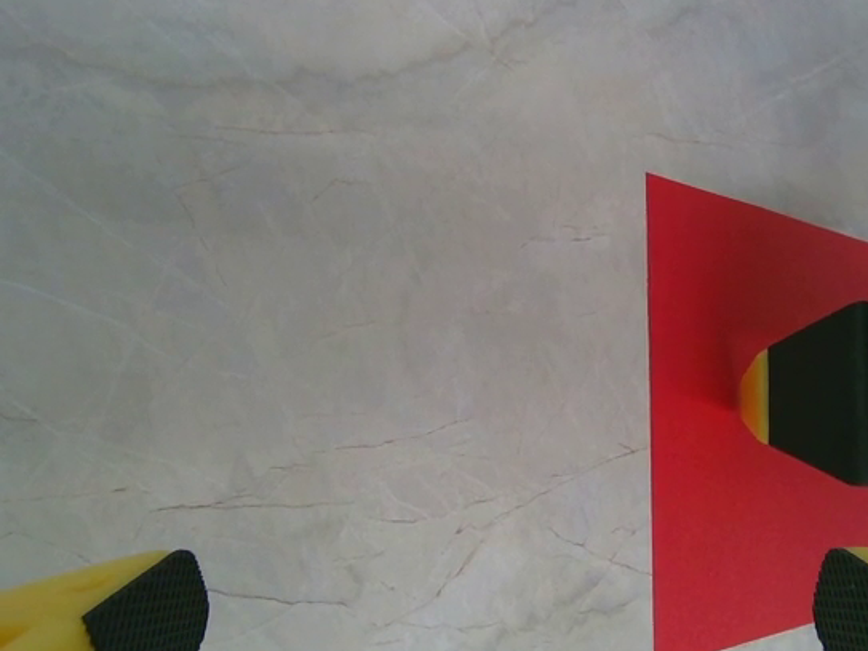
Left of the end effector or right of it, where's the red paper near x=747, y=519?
right
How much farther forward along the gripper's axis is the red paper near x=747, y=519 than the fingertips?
13.8 cm
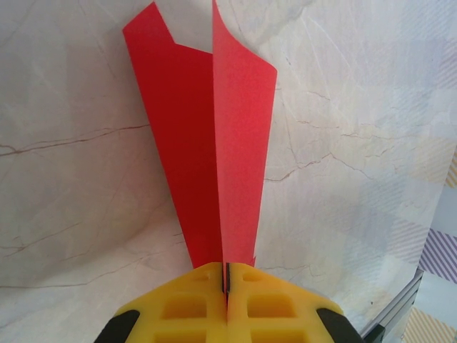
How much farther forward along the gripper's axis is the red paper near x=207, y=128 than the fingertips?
3.8 cm
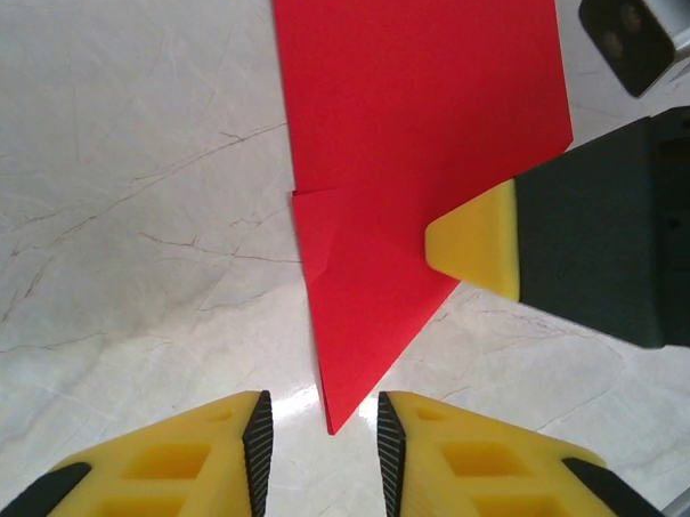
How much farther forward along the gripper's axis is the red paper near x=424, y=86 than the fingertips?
12.5 cm
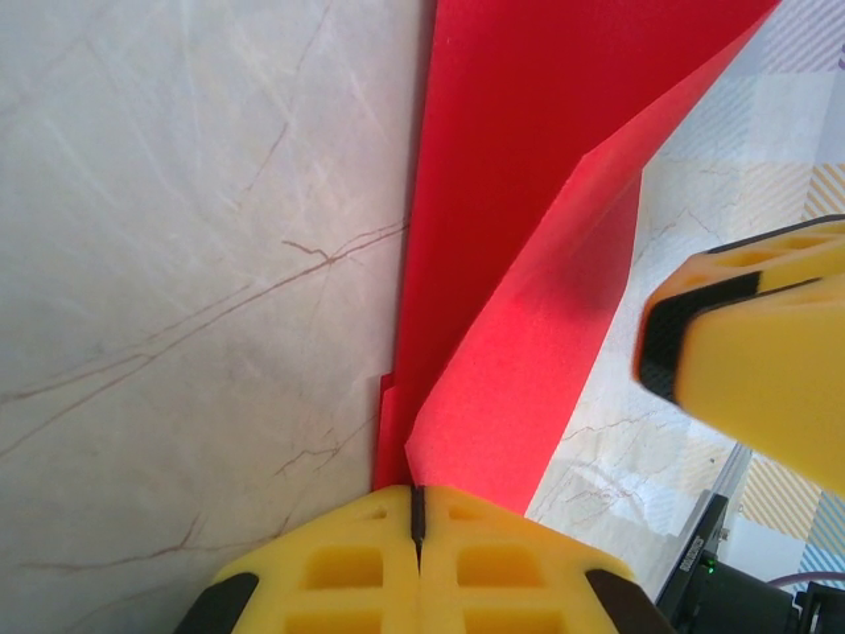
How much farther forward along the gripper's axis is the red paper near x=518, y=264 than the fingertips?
1.8 cm
